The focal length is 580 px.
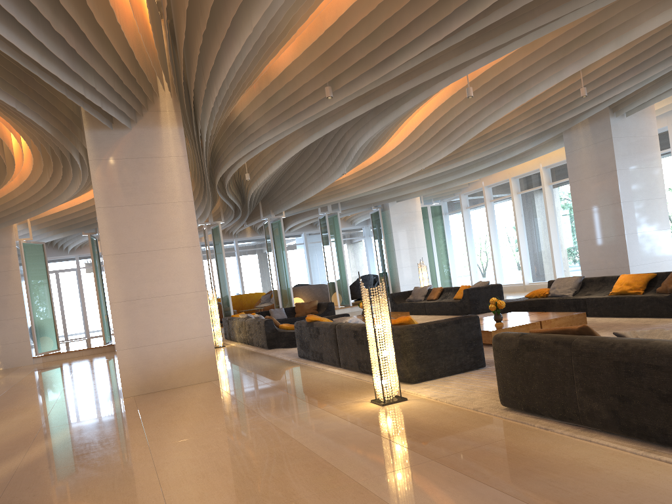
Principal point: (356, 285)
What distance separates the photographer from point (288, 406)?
222 inches

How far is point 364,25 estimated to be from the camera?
252 inches

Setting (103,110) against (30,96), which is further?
(103,110)

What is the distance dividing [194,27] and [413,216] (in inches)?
581

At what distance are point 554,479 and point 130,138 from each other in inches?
273

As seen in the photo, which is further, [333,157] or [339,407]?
[333,157]

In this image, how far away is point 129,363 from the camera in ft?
25.1

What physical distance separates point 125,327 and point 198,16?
4005 mm

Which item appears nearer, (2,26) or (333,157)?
(2,26)

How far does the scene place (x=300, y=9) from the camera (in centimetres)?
587

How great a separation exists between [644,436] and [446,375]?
2806 mm

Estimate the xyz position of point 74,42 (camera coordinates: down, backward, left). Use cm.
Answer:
(-231, -555, 268)

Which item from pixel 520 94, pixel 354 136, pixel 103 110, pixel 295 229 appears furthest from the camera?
pixel 295 229

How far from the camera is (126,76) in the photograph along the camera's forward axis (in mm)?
6881

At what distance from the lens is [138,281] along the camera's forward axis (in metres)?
7.72

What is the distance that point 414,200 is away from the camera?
66.8 feet

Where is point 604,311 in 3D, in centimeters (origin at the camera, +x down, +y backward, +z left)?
(39, -887, -379)

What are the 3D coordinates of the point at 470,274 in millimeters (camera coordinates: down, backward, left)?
(-382, -20309, -4003)

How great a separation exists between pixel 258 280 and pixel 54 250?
815 cm

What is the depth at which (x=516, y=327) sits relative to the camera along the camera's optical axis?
300 inches

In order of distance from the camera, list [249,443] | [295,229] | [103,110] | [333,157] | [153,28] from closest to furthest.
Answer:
1. [249,443]
2. [153,28]
3. [103,110]
4. [333,157]
5. [295,229]

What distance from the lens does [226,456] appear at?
13.7 ft

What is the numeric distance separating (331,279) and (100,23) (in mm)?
14671
